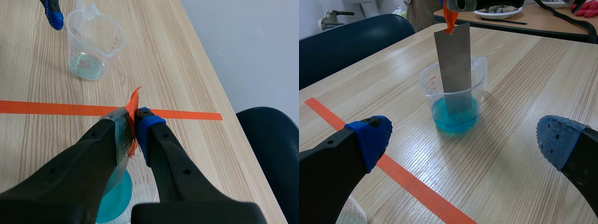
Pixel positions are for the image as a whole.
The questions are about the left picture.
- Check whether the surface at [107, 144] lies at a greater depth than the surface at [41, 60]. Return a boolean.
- false
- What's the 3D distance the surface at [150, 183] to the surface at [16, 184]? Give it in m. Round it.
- roughly 0.18 m
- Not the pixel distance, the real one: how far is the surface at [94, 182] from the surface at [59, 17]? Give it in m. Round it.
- roughly 0.16 m
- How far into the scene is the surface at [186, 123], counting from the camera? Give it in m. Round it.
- roughly 0.40 m
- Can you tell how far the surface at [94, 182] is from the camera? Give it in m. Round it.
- roughly 0.08 m
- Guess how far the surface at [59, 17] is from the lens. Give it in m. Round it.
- roughly 0.17 m
